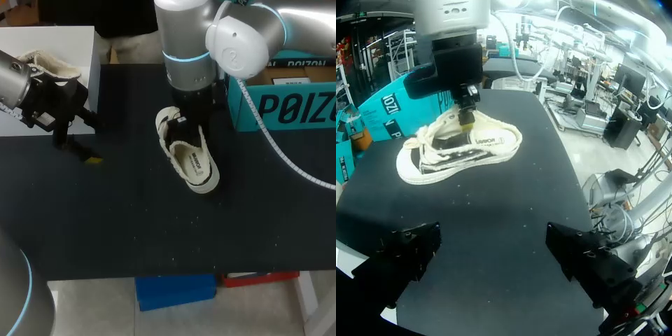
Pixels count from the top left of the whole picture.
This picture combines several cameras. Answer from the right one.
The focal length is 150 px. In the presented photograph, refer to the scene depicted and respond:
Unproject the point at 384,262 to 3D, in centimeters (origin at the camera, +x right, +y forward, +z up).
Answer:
(-5.6, 4.2, -4.7)

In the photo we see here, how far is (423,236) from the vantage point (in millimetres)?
71

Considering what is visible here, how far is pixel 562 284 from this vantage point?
7.51 inches

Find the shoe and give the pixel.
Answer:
[461,147]

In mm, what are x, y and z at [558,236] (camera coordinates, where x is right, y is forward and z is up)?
(38, 88, -46)

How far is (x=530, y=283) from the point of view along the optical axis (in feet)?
0.651

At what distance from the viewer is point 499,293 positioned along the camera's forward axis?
182mm

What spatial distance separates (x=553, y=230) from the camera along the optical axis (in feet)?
0.316

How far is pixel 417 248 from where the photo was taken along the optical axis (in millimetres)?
63

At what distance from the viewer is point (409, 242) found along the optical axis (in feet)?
0.197

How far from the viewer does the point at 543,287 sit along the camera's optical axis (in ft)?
0.622
